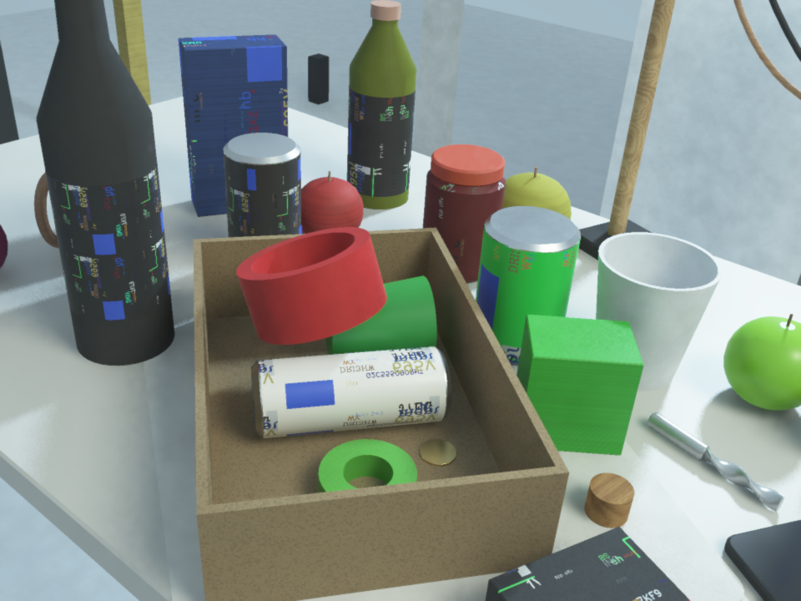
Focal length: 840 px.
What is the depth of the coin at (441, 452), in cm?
58.3
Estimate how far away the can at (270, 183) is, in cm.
71.7
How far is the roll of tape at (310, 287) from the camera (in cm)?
57.4
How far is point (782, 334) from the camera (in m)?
0.61
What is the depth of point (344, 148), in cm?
105.6
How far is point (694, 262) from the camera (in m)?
0.66
